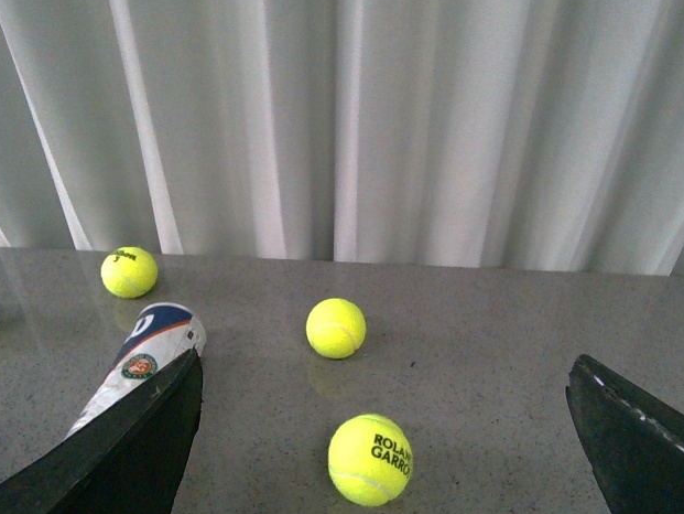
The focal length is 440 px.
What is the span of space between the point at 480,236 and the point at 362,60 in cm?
31.7

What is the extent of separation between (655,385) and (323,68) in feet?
1.83

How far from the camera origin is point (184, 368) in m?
0.09

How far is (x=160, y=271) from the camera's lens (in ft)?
2.21

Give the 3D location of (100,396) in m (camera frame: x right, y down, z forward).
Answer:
(-0.201, 0.116, 0.361)

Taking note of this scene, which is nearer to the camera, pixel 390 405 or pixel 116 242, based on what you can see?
pixel 390 405

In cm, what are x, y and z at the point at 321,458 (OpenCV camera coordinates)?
(-1.9, 18.1, 39.0)

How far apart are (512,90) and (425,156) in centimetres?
14.4

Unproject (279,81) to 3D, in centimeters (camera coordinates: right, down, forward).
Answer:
(-8.0, -22.5, 56.5)

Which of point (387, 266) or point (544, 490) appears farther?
point (387, 266)

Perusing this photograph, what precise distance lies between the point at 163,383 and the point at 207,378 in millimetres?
422

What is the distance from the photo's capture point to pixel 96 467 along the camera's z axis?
6.4cm

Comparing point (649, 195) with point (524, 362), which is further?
point (649, 195)

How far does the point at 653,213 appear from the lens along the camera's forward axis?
668 mm

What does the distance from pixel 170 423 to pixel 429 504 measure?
33.6 cm

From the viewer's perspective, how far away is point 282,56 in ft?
1.81

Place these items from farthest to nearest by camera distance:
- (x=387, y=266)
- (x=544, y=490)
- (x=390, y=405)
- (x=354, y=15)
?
(x=387, y=266) > (x=354, y=15) > (x=390, y=405) > (x=544, y=490)

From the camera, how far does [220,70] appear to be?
591 mm

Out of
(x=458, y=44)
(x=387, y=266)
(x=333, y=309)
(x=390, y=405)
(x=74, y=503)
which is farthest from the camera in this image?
(x=387, y=266)

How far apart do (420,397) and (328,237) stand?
0.34 m

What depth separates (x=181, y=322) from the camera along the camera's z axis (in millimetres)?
452

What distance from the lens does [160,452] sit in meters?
0.08

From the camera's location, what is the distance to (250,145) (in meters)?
0.63
